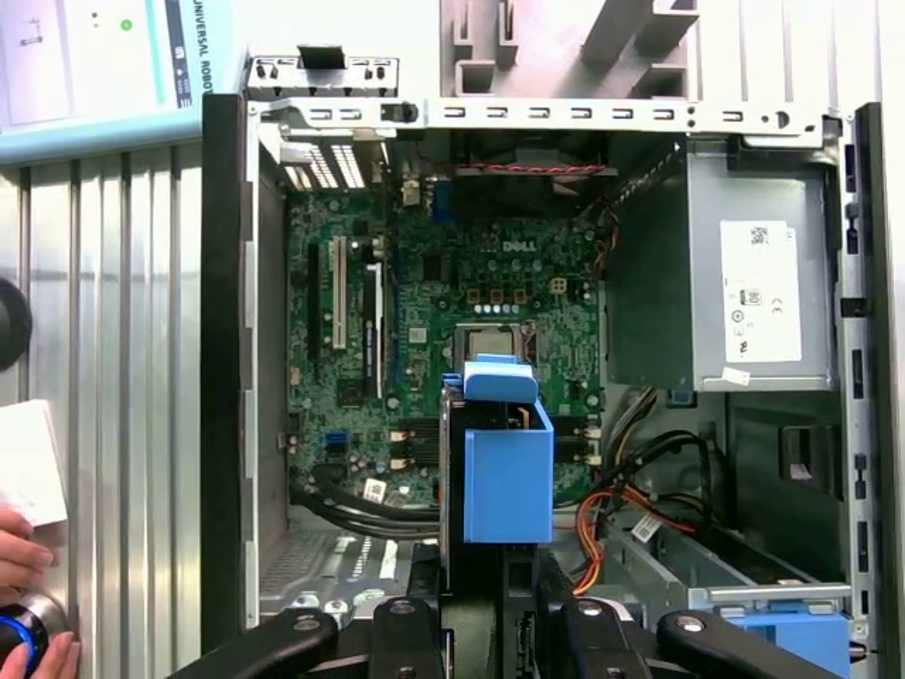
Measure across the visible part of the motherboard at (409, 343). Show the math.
Physical span ~ 24.2 cm
Edge pixels: (289, 343), (598, 343)
Span in the image = 598 - 289 = 309 px
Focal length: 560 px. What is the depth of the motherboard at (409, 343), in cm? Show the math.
Distance = focal length * physical span / span in the image = 560 * 24.2 / 309 = 43.9 cm
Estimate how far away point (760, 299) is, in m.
0.31
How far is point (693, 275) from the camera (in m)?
0.30
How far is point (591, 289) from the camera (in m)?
0.45
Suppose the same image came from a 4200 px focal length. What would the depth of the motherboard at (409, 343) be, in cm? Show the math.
Distance = focal length * physical span / span in the image = 4200 * 24.2 / 309 = 328.9 cm
